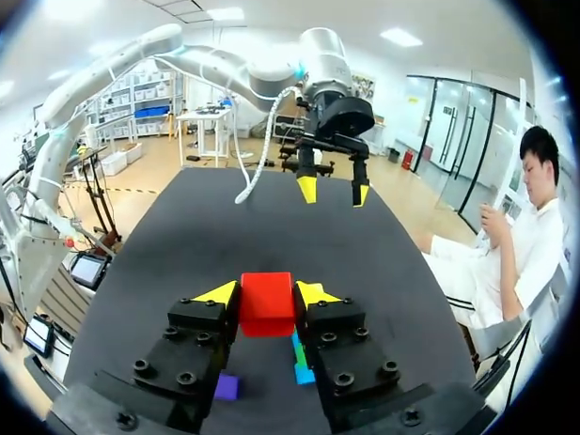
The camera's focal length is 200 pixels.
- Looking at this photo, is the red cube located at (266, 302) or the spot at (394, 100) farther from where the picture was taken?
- The spot at (394, 100).
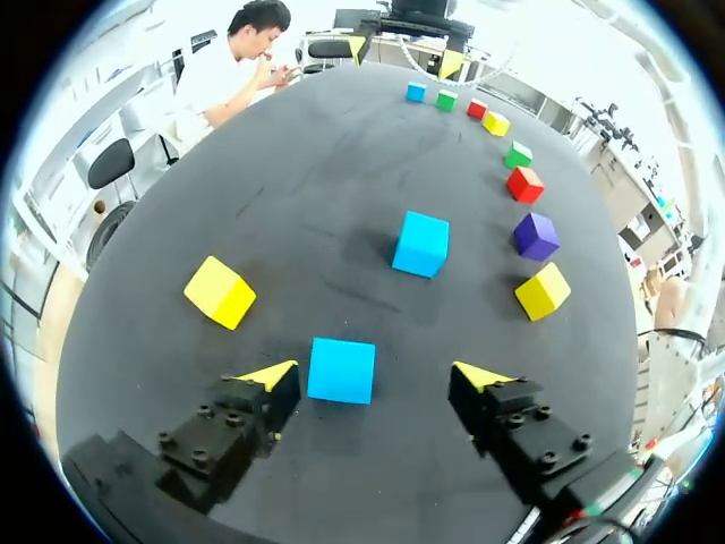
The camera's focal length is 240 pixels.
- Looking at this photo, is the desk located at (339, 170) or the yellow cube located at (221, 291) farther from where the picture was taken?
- The desk.
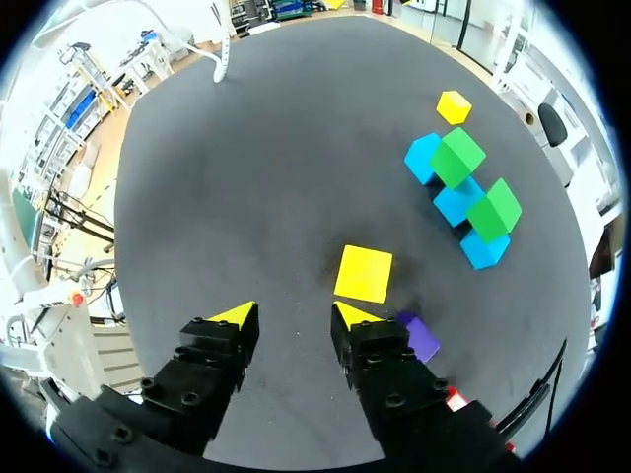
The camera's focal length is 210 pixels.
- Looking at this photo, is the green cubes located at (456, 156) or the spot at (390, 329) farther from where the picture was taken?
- The green cubes located at (456, 156).
